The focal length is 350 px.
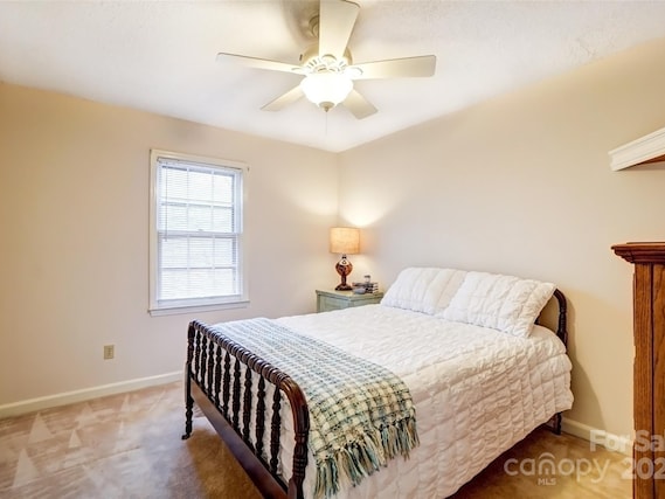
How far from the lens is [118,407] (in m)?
2.70

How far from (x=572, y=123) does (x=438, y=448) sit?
2189mm

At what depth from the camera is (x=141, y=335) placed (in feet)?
10.1

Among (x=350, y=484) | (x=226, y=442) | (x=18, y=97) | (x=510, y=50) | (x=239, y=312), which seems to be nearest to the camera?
(x=350, y=484)

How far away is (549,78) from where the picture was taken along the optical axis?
237 centimetres

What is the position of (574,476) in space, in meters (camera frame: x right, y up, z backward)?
(1.32, -1.24, -1.87)

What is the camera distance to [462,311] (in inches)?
97.1

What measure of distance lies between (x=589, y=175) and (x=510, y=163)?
21.4 inches

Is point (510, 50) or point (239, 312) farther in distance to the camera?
point (239, 312)

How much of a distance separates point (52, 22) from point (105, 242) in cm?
163

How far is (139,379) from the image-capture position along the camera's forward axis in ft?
10.0

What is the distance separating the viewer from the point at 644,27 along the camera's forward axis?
1840 millimetres

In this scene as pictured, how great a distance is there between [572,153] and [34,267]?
3.95 m

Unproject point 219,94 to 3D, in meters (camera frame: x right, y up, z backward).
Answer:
(-0.87, 1.20, -2.69)

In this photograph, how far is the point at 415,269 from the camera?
122 inches

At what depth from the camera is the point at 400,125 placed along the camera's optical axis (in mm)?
3377

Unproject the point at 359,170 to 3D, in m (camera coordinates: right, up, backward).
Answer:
(0.32, 0.93, -4.04)

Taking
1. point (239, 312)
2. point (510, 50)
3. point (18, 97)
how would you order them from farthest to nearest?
point (239, 312)
point (18, 97)
point (510, 50)

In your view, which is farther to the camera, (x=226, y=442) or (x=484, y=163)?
(x=484, y=163)

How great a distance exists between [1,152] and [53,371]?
65.8 inches

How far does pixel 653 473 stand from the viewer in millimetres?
722

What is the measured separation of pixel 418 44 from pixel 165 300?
9.55ft
